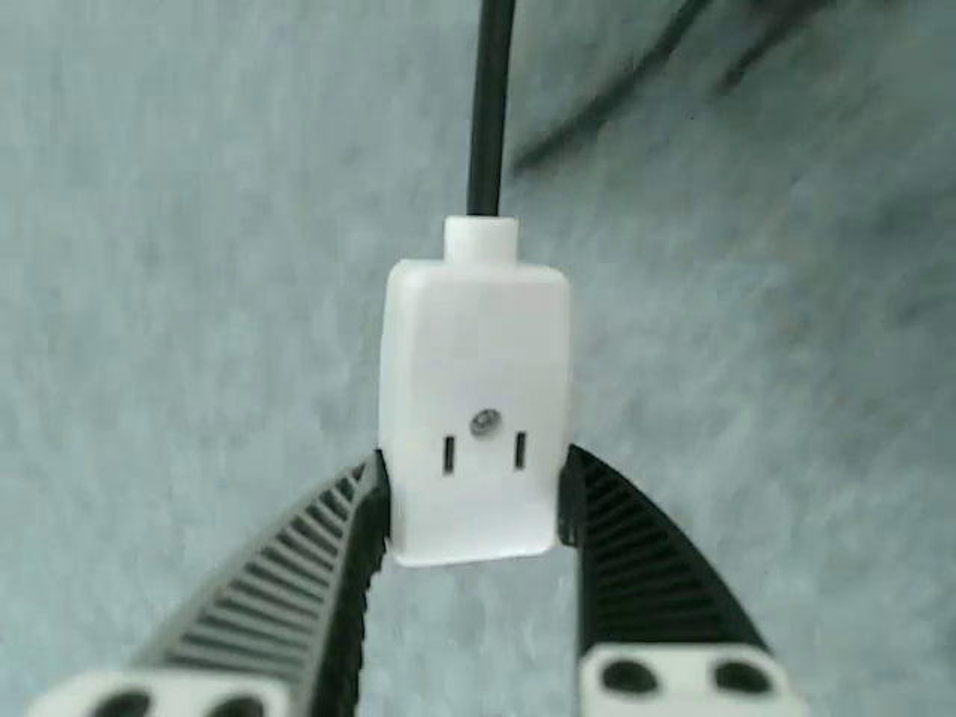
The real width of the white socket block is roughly 3.5 cm.
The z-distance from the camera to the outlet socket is 11.8 cm.
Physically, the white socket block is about 6.1 cm in length.
